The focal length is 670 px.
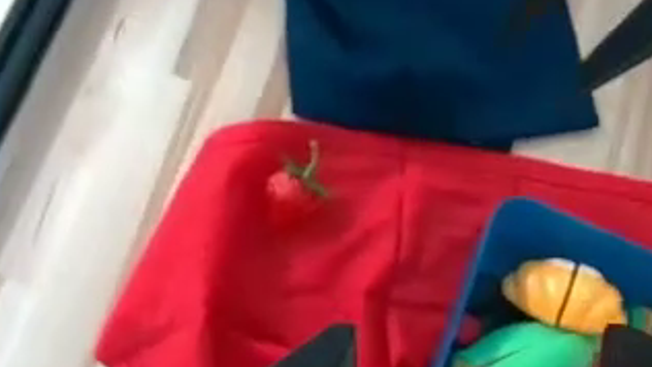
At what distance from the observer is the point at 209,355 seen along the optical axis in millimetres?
365

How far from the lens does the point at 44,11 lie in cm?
43.0

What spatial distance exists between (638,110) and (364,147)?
202mm

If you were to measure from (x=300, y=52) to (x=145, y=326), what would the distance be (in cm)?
18.6

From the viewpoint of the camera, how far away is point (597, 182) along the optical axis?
43.6 centimetres

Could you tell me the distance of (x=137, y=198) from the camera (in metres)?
0.415

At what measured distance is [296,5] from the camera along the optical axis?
0.437m

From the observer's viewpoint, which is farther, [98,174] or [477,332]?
[98,174]

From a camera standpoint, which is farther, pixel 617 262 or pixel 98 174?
pixel 98 174

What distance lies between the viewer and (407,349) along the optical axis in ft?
1.286

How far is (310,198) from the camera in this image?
399mm

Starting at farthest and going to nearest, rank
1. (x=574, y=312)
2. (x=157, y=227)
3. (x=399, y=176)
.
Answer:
(x=399, y=176)
(x=157, y=227)
(x=574, y=312)

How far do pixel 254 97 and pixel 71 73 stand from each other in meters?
0.108

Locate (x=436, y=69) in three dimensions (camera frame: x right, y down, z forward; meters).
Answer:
(0.071, -0.072, 0.428)

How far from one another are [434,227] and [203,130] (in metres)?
0.154

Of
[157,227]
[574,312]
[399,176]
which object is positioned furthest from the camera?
[399,176]

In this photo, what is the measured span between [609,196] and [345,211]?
18.1 centimetres

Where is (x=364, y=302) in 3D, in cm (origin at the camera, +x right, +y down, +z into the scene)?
(2.3, 7.1, 39.6)

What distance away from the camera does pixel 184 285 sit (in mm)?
371

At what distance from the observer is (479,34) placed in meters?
0.453

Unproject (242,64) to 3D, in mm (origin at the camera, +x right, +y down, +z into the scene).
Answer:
(-50, -74, 444)

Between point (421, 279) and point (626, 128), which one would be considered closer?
point (421, 279)

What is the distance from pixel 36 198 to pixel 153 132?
7.5 cm
